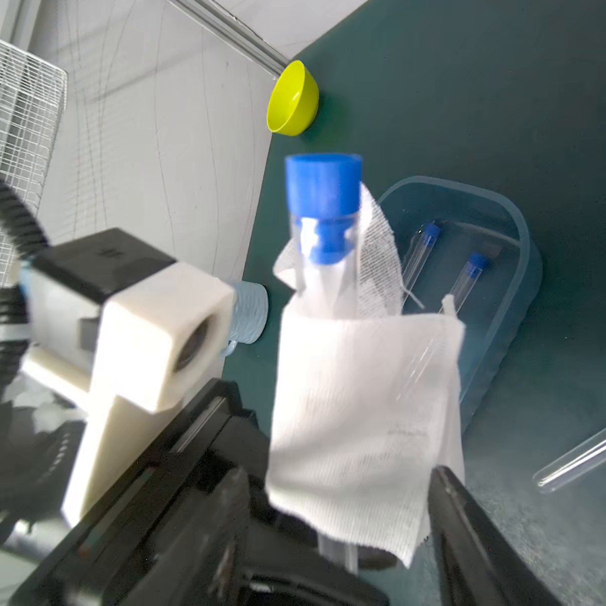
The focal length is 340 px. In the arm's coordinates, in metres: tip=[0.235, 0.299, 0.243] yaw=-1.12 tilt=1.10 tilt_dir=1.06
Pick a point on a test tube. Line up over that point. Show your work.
Test tube: at (569, 468)
Spot straight below the gripper: (579, 458)
Error right in the image ≈ -0.008 m
Error up in the image ≈ -0.006 m
Image right, in the arm's axes = (cos(yaw), sin(yaw)) = (cos(-1.12), sin(-1.12)) = (0.436, -0.900)
Image up, in the arm's axes = (-sin(yaw), cos(yaw)) = (0.900, 0.436)
Move = error right × image right + error up × image up = -0.008 × (0.436, -0.900) + (-0.006) × (0.900, 0.436) = (-0.009, 0.005) m
Goal = tip + move = (0.235, 0.299) + (-0.009, 0.005) = (0.226, 0.304) m
Distance to move = √((-0.009)² + 0.005²) = 0.010 m
Lined up before the move (within 0.02 m)? 0.010 < 0.02, so yes
